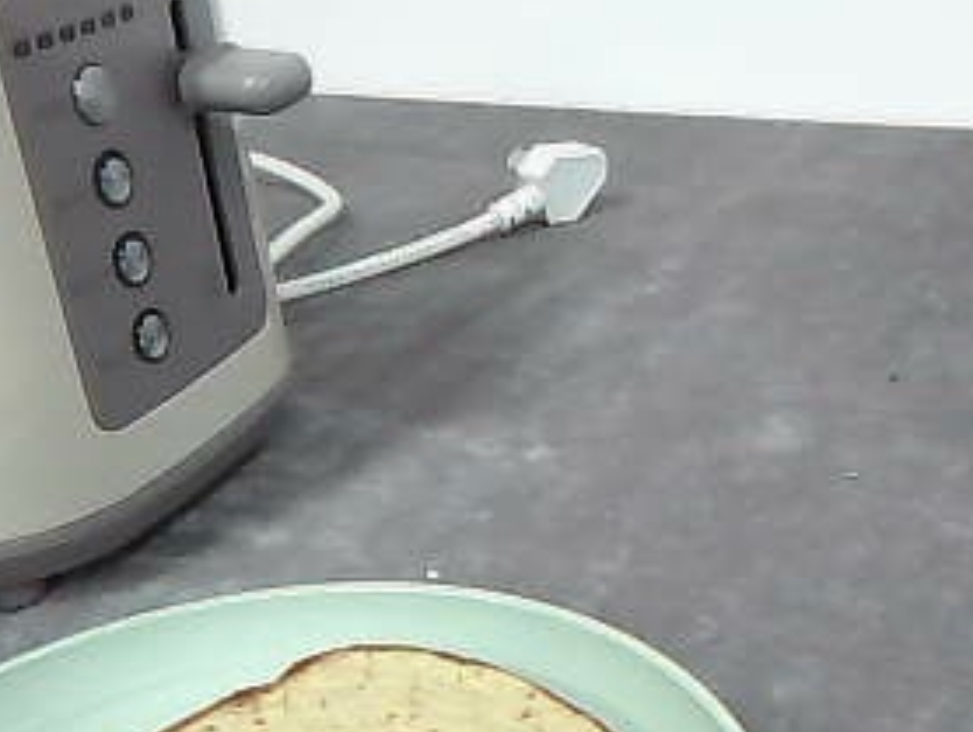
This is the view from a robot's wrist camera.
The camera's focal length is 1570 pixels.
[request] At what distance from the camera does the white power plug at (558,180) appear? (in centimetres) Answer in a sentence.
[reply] I'd say 65.7 cm.
